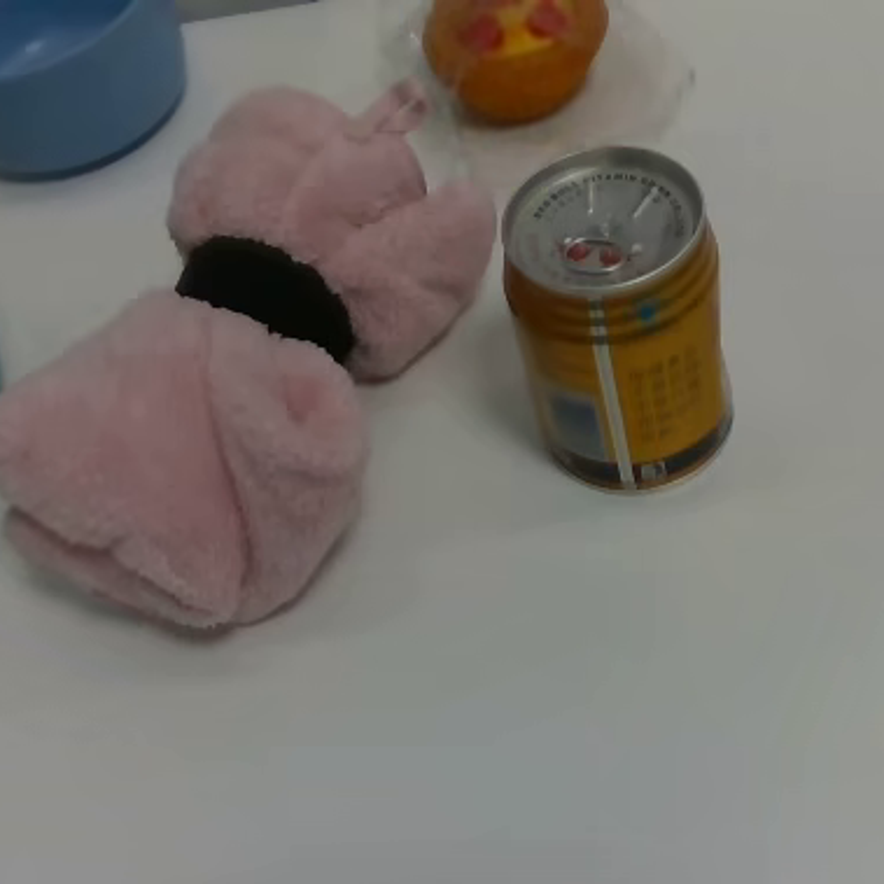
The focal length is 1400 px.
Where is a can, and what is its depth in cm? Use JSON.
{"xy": [616, 316], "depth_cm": 37.2}
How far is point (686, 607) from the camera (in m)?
0.405
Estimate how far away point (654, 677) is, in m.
0.391
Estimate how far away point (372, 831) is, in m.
0.375
